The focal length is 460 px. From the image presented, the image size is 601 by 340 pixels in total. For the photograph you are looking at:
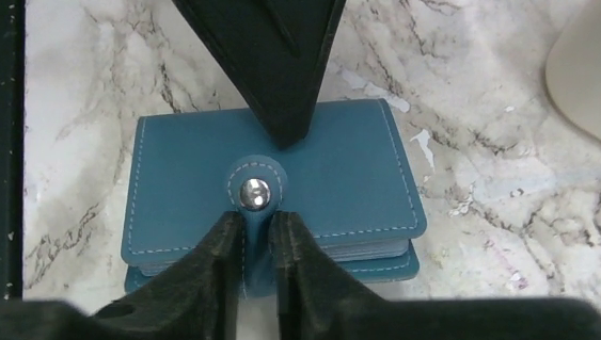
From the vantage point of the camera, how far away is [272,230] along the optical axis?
133 millimetres

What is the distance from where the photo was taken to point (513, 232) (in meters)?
0.192

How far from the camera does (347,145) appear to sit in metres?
0.180

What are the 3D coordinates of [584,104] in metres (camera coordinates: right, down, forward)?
(0.118, -0.027, 0.195)

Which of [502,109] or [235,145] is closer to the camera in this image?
[235,145]

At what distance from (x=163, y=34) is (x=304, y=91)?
10.0 cm

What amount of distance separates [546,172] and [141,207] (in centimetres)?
16.7

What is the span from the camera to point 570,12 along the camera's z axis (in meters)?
0.235

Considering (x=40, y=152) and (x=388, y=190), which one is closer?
(x=388, y=190)

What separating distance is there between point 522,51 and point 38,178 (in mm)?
231

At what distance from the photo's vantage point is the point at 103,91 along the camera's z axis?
0.212 metres

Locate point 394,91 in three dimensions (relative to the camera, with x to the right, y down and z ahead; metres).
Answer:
(0.043, -0.037, 0.215)

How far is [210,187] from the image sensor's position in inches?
6.64

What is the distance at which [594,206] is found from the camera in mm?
197

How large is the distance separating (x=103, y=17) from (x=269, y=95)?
122 millimetres

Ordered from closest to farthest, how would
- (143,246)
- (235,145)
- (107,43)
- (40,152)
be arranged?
(143,246) → (235,145) → (40,152) → (107,43)

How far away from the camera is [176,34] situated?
225 mm

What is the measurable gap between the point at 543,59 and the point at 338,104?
0.356 ft

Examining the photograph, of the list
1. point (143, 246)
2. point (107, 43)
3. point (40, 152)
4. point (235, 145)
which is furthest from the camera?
point (107, 43)

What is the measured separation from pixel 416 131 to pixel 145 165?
0.117 m

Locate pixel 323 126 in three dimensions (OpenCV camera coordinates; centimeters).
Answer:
(0.9, -1.8, 18.6)

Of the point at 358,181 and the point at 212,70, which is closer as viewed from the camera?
the point at 358,181

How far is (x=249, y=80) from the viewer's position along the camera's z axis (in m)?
0.158
